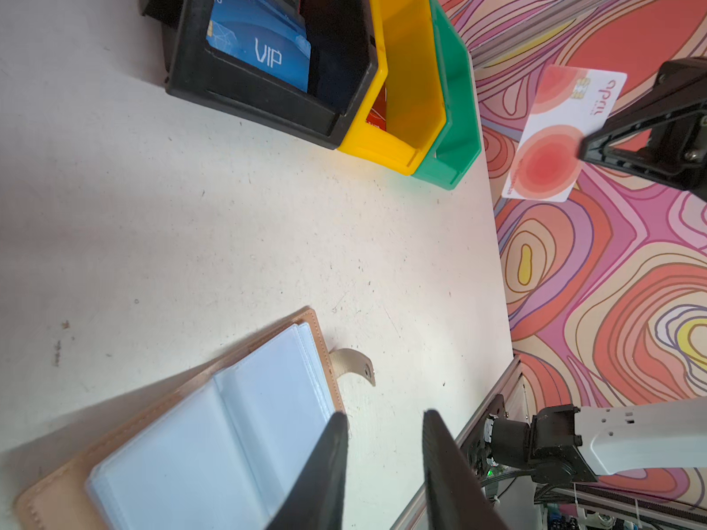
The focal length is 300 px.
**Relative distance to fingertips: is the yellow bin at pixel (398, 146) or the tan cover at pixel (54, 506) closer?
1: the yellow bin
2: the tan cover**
2

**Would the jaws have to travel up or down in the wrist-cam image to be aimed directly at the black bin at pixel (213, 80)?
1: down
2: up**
2

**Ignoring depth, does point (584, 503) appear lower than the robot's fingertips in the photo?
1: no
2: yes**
2

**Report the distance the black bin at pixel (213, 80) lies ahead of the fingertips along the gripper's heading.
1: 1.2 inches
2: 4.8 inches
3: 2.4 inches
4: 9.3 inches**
2

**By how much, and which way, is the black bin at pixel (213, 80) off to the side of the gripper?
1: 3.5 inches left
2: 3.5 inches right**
1

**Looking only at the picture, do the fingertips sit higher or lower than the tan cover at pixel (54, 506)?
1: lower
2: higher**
2

